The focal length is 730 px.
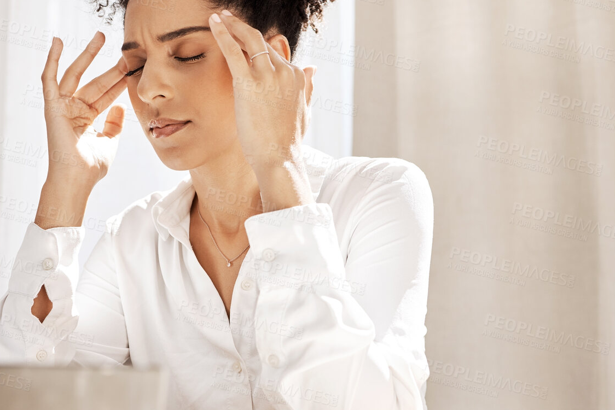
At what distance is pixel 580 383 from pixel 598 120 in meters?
0.74

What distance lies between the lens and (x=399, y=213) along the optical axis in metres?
1.18

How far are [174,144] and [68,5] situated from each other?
169 cm

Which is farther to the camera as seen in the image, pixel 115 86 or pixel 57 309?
pixel 115 86

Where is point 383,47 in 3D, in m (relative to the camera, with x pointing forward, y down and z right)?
(2.33, -0.50, 0.24)

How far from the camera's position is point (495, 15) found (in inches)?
89.1

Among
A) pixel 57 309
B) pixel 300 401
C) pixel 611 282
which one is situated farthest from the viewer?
pixel 611 282

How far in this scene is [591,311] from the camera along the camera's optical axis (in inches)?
81.7

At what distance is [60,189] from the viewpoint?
4.05 feet

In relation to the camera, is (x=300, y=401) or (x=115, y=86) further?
(x=115, y=86)

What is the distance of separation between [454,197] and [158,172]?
3.20ft

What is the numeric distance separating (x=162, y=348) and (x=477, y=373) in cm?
115

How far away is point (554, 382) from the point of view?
206cm

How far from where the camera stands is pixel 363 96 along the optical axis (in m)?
2.31

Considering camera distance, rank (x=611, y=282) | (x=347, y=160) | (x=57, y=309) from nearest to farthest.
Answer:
(x=57, y=309) < (x=347, y=160) < (x=611, y=282)

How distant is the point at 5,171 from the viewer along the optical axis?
2.68 meters

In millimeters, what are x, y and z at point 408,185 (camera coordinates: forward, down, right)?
(1234, -32, 170)

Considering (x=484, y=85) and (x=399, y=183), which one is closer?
(x=399, y=183)

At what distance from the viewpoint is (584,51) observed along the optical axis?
2.17 metres

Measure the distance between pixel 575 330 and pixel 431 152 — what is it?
66 cm

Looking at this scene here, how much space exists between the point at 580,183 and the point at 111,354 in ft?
4.71

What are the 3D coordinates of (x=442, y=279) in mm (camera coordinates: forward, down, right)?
(2173, 221, 399)

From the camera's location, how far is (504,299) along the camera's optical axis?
2133 mm
